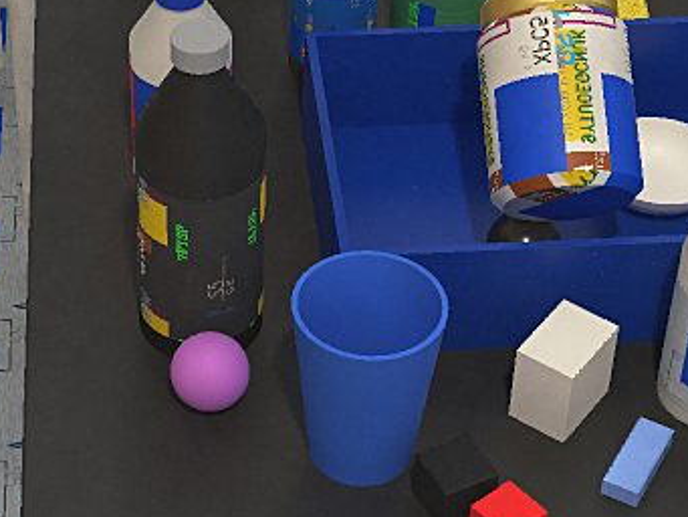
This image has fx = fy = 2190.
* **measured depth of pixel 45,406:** 46.7 in.
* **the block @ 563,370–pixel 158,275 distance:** 8.7 in.
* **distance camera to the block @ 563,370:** 45.3 in.
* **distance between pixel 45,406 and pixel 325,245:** 7.4 in.
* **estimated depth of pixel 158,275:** 46.4 in.
